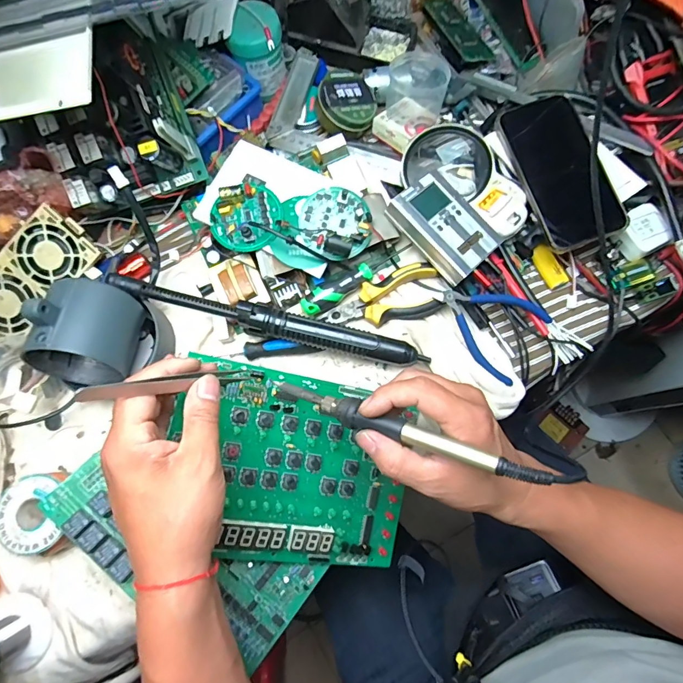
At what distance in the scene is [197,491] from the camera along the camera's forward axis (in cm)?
25.2

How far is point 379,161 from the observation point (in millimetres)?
475

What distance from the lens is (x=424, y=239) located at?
1.342 feet

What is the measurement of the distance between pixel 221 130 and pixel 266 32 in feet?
0.36

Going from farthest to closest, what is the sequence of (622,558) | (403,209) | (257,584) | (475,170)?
(475,170)
(403,209)
(257,584)
(622,558)

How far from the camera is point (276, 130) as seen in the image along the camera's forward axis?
1.575 ft

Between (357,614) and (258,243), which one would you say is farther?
(357,614)

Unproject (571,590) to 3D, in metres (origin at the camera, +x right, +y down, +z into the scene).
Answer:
(0.212, 0.229, 0.371)

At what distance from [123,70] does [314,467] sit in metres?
0.39

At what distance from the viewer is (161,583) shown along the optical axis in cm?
24.1

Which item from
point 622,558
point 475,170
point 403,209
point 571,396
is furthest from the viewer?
point 571,396

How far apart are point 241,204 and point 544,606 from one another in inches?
18.55

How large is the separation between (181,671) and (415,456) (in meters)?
0.19

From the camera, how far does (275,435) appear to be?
1.181 ft

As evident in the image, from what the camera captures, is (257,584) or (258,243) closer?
(257,584)

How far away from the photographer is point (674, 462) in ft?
3.18

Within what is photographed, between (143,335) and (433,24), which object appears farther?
(433,24)

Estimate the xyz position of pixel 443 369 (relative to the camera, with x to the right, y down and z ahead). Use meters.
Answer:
(0.101, 0.028, 0.408)

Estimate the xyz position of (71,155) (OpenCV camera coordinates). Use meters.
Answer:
(-0.250, -0.171, 0.401)

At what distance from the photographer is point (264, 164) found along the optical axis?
441mm

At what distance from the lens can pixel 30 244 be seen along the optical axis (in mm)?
414

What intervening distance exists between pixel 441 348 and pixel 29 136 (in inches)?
16.95

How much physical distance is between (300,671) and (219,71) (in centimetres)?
117.0
